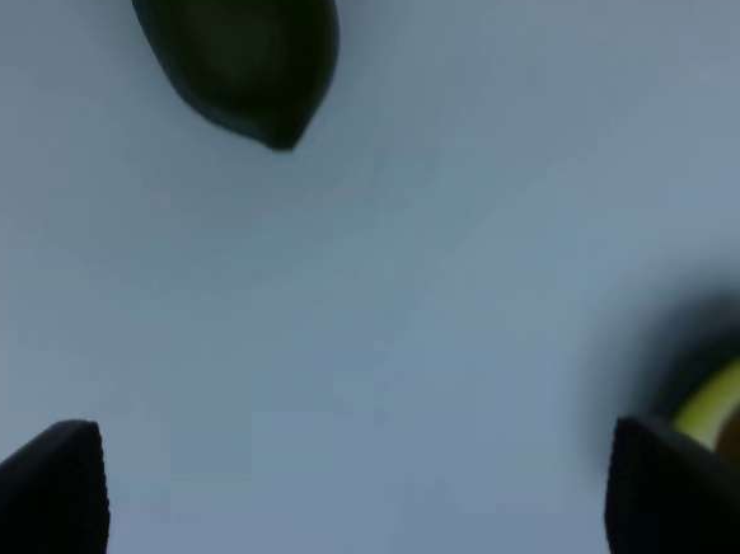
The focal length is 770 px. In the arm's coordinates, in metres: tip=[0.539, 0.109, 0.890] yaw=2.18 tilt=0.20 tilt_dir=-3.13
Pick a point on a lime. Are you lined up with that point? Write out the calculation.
Lime: at (232, 38)
Going straight down, the gripper lands at: (296, 227)
Error right in the image ~ -0.020 m
Error up in the image ~ 0.066 m
Image right, in the arm's axes = (cos(yaw), sin(yaw)) = (cos(2.18), sin(2.18)) = (-0.572, 0.820)
Image up, in the arm's axes = (-sin(yaw), cos(yaw)) = (-0.820, -0.572)
Move = error right * image right + error up * image up = -0.020 * (-0.572, 0.820) + 0.066 * (-0.820, -0.572) = (-0.043, -0.054) m
New position = tip + move = (0.539, 0.109) + (-0.043, -0.054) = (0.496, 0.055) m
Length of the move = sqrt((-0.043)**2 + (-0.054)**2) = 0.069 m
Lined up (within 0.02 m)? 0.069 >= 0.02, so no
